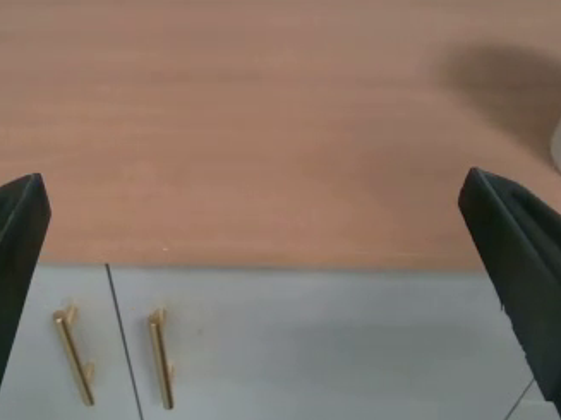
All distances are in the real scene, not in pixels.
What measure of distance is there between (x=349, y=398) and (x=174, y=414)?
0.651 feet

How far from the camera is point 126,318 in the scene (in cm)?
47.7

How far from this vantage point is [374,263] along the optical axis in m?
0.424

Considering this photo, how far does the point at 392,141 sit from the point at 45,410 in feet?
1.613

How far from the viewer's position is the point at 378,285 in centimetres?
44.8

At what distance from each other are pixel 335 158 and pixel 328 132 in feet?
0.136

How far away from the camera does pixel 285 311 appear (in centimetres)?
47.5

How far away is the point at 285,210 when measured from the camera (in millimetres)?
451

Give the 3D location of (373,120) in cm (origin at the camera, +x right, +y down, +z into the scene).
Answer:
(8.9, -8.7, 55.9)

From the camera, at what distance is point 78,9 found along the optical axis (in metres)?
0.745

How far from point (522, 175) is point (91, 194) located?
0.369m

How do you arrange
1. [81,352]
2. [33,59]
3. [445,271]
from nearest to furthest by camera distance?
[445,271] → [81,352] → [33,59]

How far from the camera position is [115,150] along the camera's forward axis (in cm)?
49.8

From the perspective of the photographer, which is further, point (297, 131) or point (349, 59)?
point (349, 59)

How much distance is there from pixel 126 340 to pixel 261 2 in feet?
1.685

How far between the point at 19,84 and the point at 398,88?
1.353 ft

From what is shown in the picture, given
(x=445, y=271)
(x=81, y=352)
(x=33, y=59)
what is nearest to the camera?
(x=445, y=271)

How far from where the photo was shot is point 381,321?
49.0cm

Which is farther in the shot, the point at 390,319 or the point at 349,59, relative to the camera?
the point at 349,59

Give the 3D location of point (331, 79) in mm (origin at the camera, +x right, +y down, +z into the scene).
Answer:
(54, -143, 619)

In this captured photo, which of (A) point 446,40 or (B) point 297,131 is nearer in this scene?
(B) point 297,131

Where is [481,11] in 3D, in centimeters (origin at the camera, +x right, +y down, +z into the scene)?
(27.0, -27.1, 79.0)

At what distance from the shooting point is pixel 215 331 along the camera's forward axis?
19.58 inches
